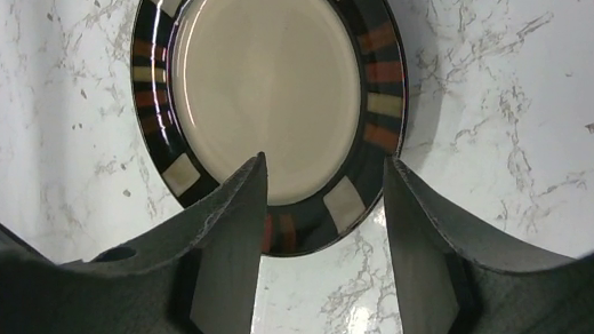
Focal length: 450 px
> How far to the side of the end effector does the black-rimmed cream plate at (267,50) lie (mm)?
left: 38 millimetres
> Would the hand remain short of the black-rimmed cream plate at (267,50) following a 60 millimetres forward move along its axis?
yes
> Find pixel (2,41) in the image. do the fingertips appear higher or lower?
lower
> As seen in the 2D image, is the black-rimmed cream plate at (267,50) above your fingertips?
yes
